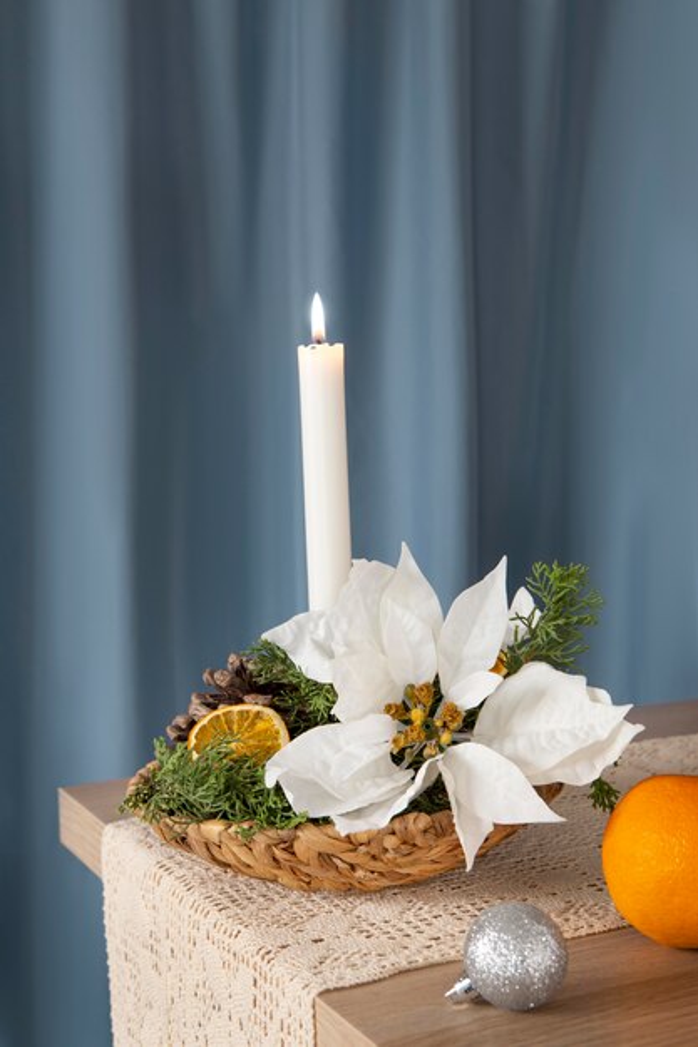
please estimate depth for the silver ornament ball Approx. 1.23 m
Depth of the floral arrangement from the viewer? Approx. 1.38 m
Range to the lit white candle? Approx. 1.45 m
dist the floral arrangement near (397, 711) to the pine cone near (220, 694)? Approx. 0.15 m
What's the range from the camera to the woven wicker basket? Approx. 1.34 m
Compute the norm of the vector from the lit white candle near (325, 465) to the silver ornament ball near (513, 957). Approx. 0.37 m
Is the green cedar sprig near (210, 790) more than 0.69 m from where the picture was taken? Yes
